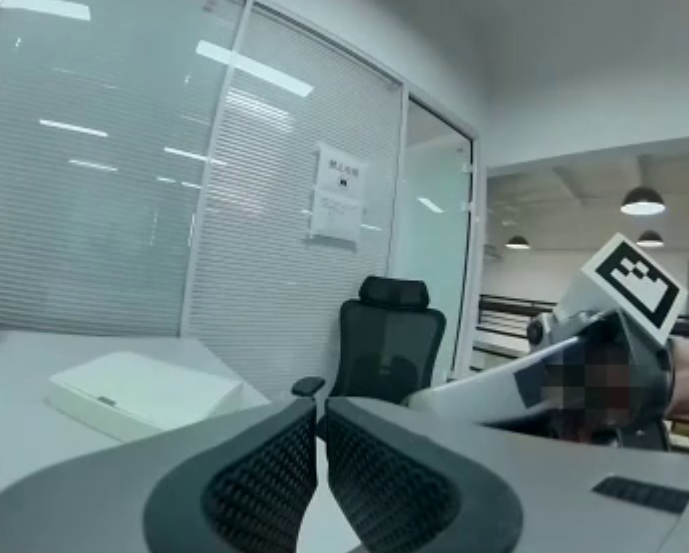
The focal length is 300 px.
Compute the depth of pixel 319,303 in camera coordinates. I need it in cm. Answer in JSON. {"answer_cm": 144.3}
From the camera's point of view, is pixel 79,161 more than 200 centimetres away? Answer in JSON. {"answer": false}
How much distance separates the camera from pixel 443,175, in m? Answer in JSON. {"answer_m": 2.010}
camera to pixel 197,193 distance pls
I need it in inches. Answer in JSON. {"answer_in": 41.3}
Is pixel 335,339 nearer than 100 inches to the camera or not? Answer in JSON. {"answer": true}
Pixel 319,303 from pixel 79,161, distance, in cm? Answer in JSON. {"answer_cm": 116.3}
